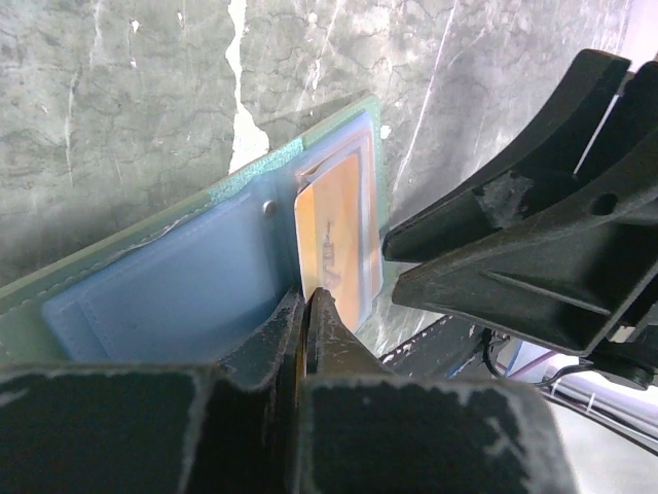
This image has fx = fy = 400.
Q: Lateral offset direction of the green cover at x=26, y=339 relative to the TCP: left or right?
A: left
